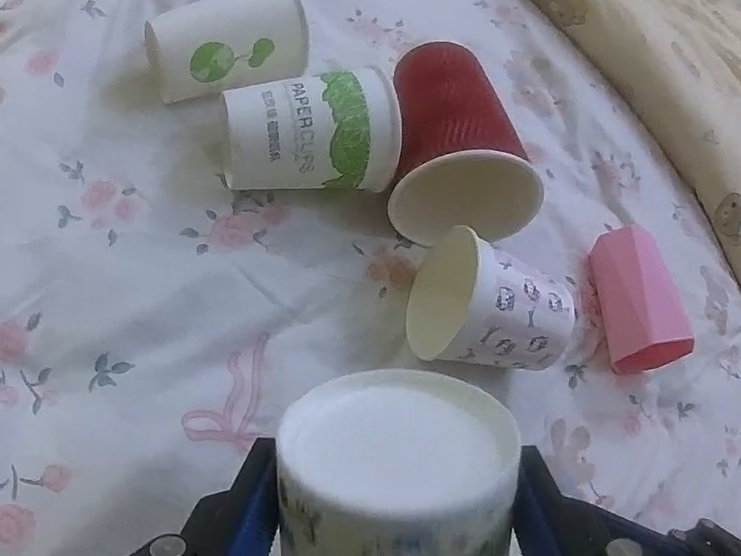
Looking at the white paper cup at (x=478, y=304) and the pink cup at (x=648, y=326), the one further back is the pink cup.
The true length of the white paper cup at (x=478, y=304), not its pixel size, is 9.0 cm.
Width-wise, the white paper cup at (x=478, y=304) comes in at 5.9 cm.
